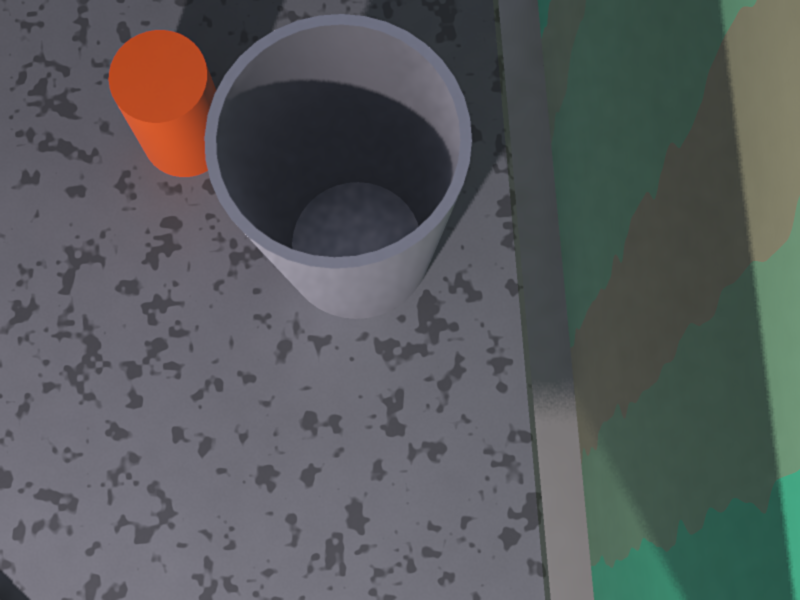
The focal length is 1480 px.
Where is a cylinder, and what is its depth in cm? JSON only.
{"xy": [165, 98], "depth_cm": 45.1}
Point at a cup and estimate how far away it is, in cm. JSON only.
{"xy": [341, 157], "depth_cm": 47.7}
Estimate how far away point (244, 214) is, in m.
0.40
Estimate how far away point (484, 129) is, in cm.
50.4
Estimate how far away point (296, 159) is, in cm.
46.2
